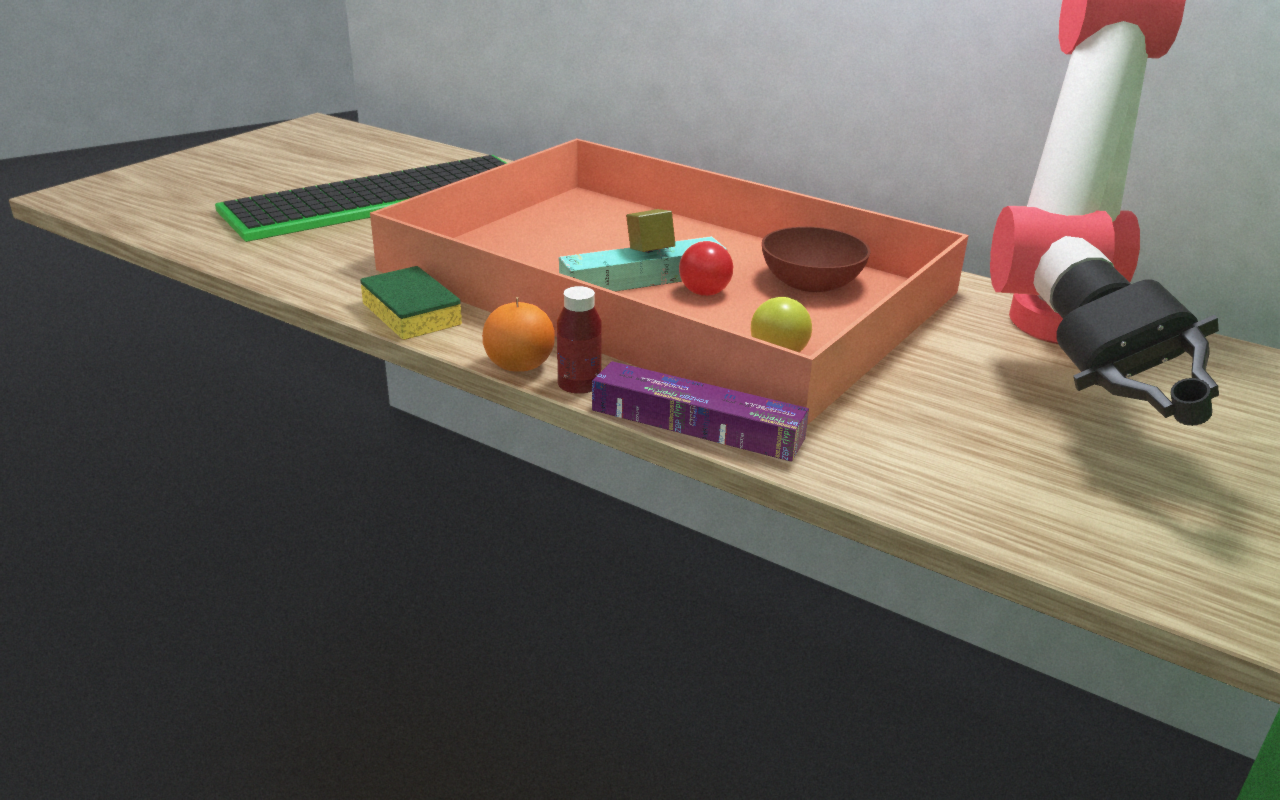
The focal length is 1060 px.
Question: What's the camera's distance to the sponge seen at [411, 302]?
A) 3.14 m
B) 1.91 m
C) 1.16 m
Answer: C) 1.16 m

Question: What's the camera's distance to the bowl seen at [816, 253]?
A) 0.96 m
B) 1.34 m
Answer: B) 1.34 m

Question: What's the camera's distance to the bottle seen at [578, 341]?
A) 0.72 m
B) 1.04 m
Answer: B) 1.04 m

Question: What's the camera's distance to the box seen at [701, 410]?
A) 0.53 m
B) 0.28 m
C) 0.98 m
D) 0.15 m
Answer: C) 0.98 m

